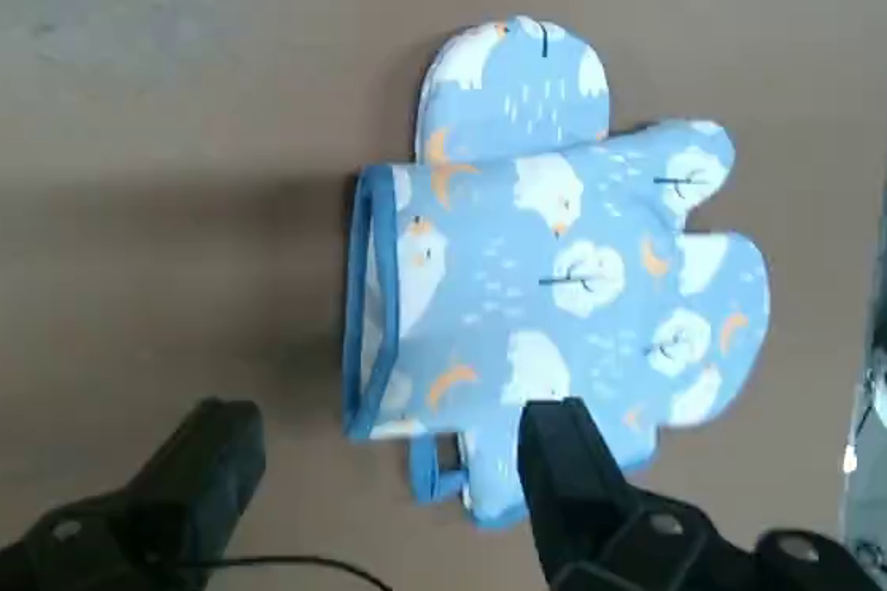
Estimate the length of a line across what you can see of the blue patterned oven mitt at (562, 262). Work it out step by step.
True size ≈ 22.8 cm
Endpoints: (417, 497), (646, 128)
Size in the image = sqrt((646 - 417)^2 + (497 - 128)^2) = 434 px
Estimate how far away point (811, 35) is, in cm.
39.0
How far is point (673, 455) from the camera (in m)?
0.405
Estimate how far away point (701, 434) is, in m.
0.412
